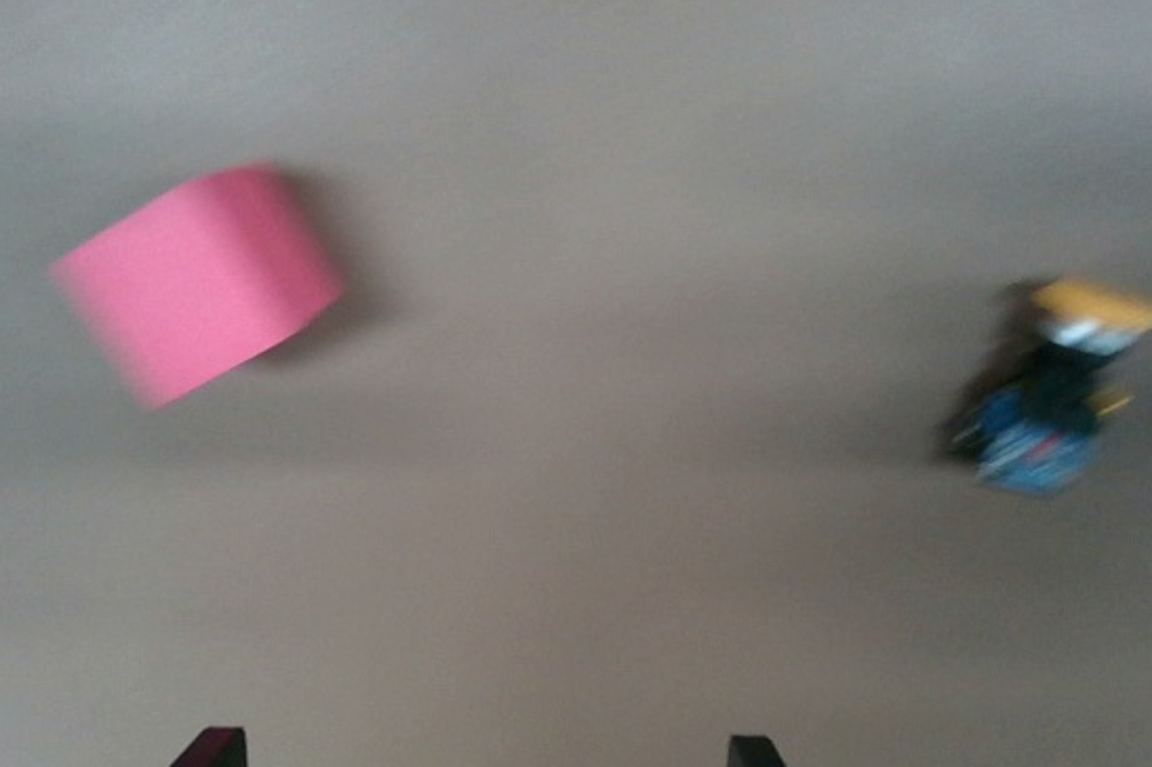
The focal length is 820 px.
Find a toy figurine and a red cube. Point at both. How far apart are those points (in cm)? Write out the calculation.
Toy figurine: pixel (1051, 386), depth ~ 31.0 cm
Red cube: pixel (196, 283), depth ~ 27.1 cm
Offset across the image ~ 31.2 cm
Depth offset = 31.0 - 27.1 = 3.9 cm
Distance = sqrt(offset across the image**2 + depth offset**2) = sqrt(31.2**2 + 3.9**2) = 31.4 cm
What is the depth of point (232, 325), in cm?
27.7
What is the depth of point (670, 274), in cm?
32.1
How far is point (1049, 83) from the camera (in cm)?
28.4
